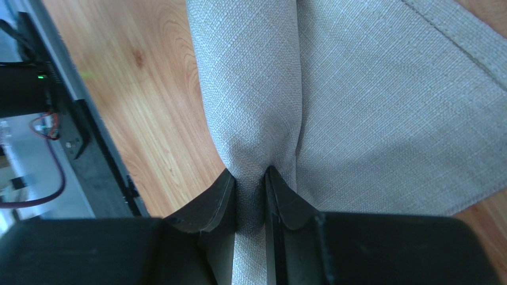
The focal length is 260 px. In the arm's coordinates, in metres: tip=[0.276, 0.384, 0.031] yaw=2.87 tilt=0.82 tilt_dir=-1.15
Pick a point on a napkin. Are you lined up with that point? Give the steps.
Napkin: pixel (368, 107)
Spot straight below the gripper: (264, 162)
Offset right in the picture ~ 0.058 m
Offset up in the picture ~ 0.040 m
Picture right, in the arm's axes = (cos(yaw), sin(yaw)) = (cos(2.87), sin(2.87)) = (-0.963, 0.268)
Picture up, in the arm's axes = (-sin(yaw), cos(yaw)) = (-0.268, -0.963)
Move = offset right * picture right + offset up * picture up = 0.058 * (-0.963, 0.268) + 0.040 * (-0.268, -0.963) = (-0.067, -0.023) m
New position = tip + move = (0.276, 0.384) + (-0.067, -0.023) = (0.209, 0.361) m
Distance to move = sqrt((-0.067)**2 + (-0.023)**2) = 0.071 m
Lined up (within 0.02 m)? 0.071 >= 0.02, so no
